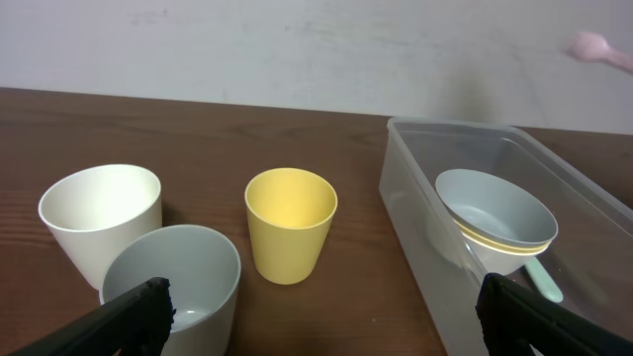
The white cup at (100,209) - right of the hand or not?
Nope
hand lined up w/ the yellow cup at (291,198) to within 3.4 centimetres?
Nope
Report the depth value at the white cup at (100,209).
About 26.6 centimetres
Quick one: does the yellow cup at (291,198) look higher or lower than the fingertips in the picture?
Higher
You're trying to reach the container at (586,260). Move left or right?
Right
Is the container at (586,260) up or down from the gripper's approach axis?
Down
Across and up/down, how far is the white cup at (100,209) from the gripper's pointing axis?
18.3 centimetres to the left, 6.8 centimetres down
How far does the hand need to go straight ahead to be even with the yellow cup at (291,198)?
About 19.2 centimetres
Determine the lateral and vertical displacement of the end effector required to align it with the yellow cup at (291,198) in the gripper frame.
2.6 centimetres to the left, 7.7 centimetres down
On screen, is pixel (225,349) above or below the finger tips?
Below
